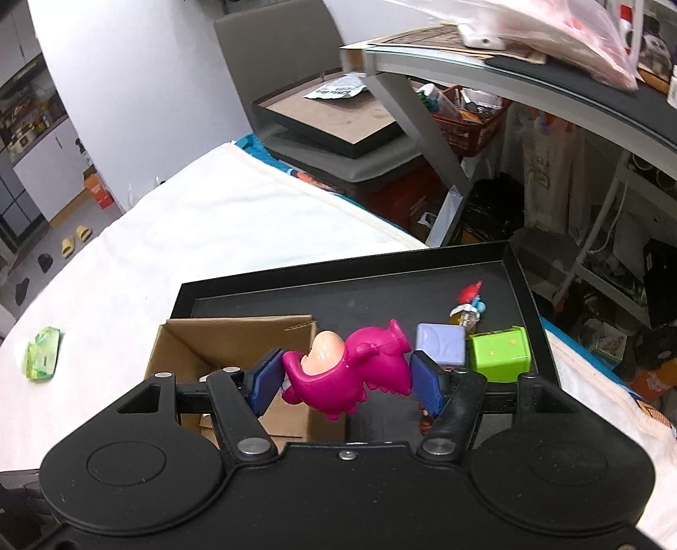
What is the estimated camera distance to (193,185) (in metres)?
0.58

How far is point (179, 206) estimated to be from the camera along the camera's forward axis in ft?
1.78

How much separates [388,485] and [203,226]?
1.694 feet

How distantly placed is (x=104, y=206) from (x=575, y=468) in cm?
235.4

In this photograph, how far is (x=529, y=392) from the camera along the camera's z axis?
0.07 meters

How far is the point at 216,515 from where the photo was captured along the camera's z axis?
0.04m

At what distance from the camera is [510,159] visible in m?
0.68

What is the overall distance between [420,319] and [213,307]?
0.811 ft

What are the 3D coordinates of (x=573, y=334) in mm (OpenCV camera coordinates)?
(465, 112, 521)

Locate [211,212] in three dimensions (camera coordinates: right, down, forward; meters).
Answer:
(-0.236, -0.116, 0.504)

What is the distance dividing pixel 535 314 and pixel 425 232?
50.9cm

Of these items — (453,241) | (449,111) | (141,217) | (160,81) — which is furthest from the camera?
(160,81)

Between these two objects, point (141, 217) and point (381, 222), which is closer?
point (381, 222)

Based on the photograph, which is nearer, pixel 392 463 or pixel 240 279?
pixel 392 463

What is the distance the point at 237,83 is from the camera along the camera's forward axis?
2.158 feet

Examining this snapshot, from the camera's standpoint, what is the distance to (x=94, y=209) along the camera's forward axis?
1.64 m

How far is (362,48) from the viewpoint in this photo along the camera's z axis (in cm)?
28.0

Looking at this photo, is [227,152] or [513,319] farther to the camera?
[227,152]

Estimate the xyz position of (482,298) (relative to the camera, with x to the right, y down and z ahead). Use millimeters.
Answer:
(143, 21, 312)

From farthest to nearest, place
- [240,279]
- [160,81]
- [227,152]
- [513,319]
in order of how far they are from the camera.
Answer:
[160,81]
[227,152]
[240,279]
[513,319]

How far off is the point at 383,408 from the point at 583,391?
0.20 metres

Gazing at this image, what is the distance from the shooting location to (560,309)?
0.68m

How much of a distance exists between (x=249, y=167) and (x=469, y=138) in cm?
41.2
